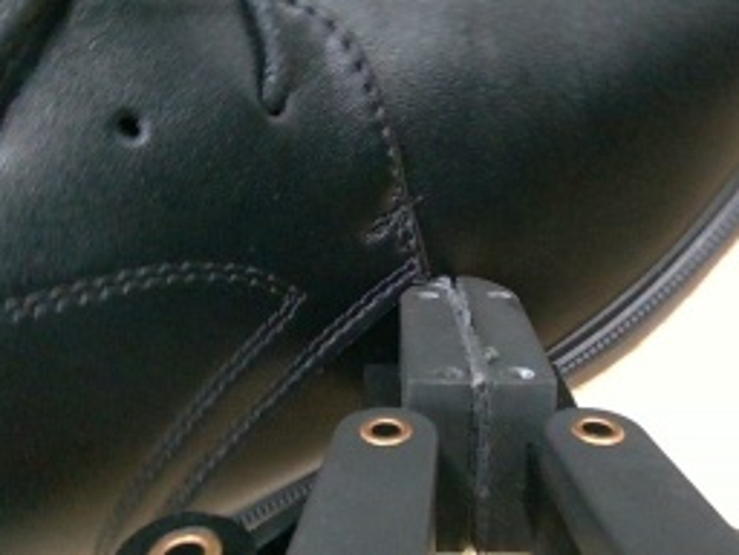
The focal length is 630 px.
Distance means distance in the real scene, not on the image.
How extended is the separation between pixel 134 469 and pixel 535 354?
64 mm

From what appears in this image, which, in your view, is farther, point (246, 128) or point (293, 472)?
point (293, 472)

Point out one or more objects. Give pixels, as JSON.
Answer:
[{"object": "laces", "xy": [264, 44]}]

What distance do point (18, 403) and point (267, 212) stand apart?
4.4cm

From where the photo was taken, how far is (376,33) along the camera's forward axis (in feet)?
0.316

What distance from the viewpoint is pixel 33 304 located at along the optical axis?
0.283 ft

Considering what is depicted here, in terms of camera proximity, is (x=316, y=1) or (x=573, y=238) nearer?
(x=316, y=1)

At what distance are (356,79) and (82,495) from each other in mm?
76

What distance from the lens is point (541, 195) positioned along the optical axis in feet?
0.384

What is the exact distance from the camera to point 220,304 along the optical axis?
3.81 inches

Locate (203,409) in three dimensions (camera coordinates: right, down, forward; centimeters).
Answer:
(-2.7, 2.1, 10.3)

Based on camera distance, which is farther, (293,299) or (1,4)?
(293,299)

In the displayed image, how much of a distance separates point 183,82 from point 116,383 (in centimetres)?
4.4

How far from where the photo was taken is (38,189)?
0.336 feet

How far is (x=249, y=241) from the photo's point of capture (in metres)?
0.096

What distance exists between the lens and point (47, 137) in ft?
0.335

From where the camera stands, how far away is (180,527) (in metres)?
0.060

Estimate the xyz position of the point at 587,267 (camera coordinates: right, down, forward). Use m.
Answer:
(0.046, -0.002, 0.130)
